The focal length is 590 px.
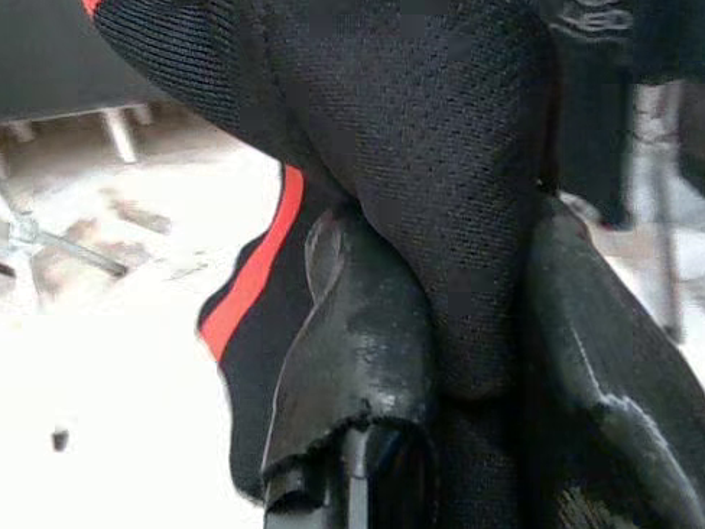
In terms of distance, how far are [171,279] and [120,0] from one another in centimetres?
122.3

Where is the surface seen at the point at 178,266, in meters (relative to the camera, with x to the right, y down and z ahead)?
(-0.379, 0.004, 1.285)

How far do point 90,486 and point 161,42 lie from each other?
992mm

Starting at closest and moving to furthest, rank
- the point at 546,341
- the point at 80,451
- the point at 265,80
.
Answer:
the point at 546,341
the point at 265,80
the point at 80,451

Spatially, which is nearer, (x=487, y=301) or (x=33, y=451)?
(x=487, y=301)

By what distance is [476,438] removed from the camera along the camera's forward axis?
0.215 feet

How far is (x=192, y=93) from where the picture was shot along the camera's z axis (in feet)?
0.306

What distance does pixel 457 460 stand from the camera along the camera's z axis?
66mm

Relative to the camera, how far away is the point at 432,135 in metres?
0.060

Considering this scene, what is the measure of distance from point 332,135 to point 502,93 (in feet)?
0.064

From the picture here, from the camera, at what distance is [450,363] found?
6.4cm

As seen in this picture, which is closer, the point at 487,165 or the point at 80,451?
the point at 487,165

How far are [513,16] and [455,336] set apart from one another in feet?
0.112

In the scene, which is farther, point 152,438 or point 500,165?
point 152,438

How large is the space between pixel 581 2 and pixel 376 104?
84.1 cm

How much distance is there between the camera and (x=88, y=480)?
93.4cm

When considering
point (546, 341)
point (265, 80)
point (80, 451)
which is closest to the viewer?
point (546, 341)

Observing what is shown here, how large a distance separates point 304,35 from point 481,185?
1.12 inches

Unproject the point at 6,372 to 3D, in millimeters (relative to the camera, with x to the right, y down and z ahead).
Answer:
(-645, 200, 1108)

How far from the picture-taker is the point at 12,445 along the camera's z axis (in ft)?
3.256

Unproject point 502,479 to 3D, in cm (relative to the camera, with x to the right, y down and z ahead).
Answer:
(1.6, 2.4, 6.6)

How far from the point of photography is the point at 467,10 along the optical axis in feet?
0.197

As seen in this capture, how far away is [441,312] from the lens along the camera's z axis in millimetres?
64
